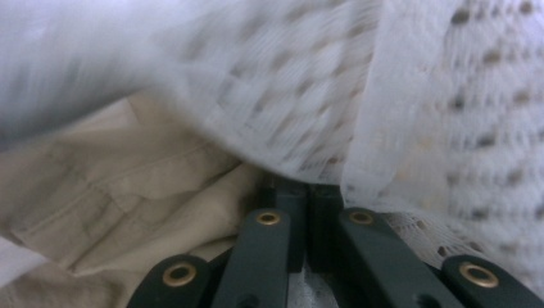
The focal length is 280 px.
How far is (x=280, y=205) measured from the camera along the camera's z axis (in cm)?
8.0

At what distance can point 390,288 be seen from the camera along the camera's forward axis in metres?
0.048

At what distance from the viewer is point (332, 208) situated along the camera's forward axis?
78 mm

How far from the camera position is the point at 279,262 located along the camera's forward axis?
0.055 metres

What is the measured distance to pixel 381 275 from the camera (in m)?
0.051

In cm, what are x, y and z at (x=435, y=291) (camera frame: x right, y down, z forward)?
(2.8, 2.4, 4.8)

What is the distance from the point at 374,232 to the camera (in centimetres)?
6.5

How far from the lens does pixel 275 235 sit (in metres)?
0.064

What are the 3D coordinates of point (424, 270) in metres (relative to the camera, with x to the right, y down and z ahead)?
(0.029, 0.022, 0.053)

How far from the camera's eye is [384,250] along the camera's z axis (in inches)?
2.29

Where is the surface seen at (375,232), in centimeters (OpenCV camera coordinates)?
(2.4, 1.8, 6.5)

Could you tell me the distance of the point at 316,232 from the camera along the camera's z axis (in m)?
0.079
